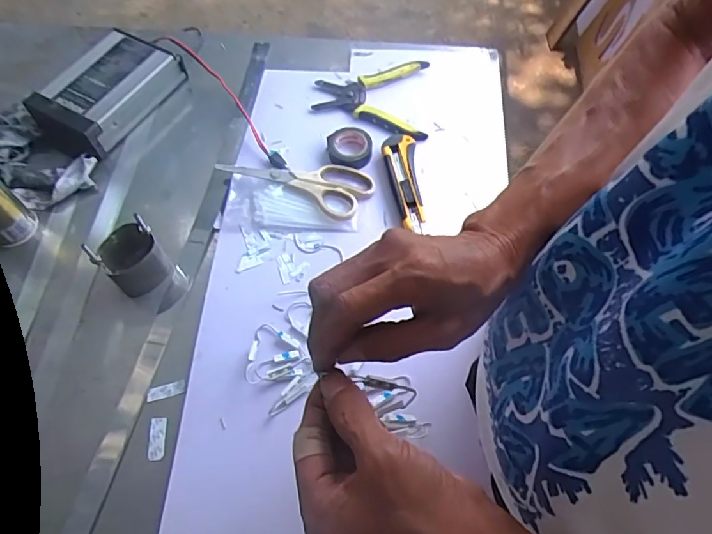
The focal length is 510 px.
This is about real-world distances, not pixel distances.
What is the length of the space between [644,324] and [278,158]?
0.52 meters

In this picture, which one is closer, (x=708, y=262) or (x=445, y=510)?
(x=708, y=262)

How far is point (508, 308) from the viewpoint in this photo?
0.32m

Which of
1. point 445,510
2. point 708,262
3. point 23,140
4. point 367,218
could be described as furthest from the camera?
point 23,140

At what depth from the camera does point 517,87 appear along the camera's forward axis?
181.0 centimetres

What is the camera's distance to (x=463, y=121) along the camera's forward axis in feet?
2.24

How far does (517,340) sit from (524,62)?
71.83 inches

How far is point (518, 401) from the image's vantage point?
0.983 feet

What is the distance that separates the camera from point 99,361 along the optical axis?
0.53m

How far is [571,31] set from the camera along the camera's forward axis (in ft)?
6.04

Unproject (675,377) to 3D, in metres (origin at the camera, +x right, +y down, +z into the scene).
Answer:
(0.137, 0.047, 0.217)

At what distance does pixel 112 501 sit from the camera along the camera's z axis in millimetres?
468

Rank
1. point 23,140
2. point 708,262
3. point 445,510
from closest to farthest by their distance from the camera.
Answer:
point 708,262 < point 445,510 < point 23,140

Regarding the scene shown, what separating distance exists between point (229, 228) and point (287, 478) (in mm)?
287

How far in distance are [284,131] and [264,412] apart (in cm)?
37.1

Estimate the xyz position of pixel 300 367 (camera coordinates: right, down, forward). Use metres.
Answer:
(-0.055, 0.101, 0.508)

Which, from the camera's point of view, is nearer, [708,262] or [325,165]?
[708,262]

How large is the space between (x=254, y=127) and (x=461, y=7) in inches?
67.31

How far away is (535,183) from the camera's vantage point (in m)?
0.34

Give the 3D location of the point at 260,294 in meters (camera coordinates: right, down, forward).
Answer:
(-0.105, 0.030, 0.558)

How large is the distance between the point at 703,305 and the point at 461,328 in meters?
0.13

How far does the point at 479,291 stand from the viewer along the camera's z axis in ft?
0.97

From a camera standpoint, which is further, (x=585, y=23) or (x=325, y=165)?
(x=585, y=23)
